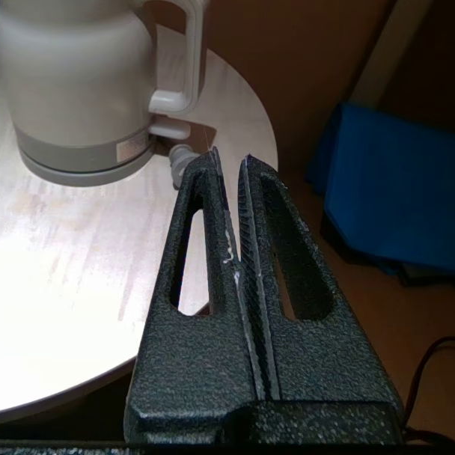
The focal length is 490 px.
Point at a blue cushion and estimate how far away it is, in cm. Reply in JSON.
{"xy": [416, 179], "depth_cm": 75.4}
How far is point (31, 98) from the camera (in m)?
0.40
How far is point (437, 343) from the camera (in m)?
0.67
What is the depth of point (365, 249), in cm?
73.0
